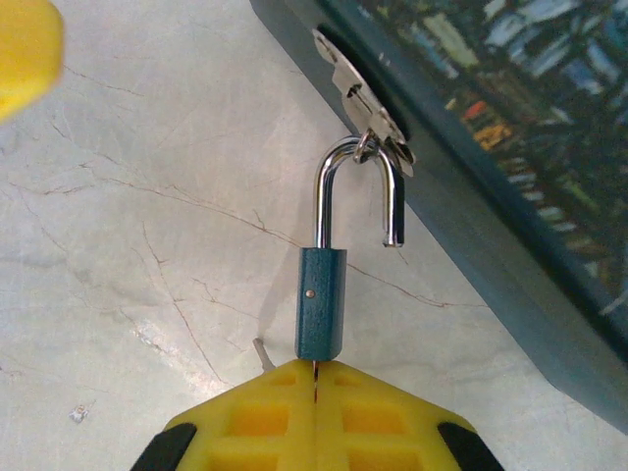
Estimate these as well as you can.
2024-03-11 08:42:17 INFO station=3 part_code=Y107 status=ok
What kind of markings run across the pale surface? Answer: Thin, brownish crack-like lines
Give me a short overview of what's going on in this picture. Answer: Yellow gripper fingers are at the bottom of the view, right at the end of an unlocked teal padlock. Its shackle is hooked through the metal latch of a dark teal box with a colourful picture on it. Everything is on a pale, marbled surface.
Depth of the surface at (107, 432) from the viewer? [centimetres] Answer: 13.2 cm.
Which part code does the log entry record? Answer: The log entry records part code Y107.
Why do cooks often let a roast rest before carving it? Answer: Resting helps the meat hold on to its juices when it is cut.
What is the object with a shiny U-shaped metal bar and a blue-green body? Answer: An open padlock
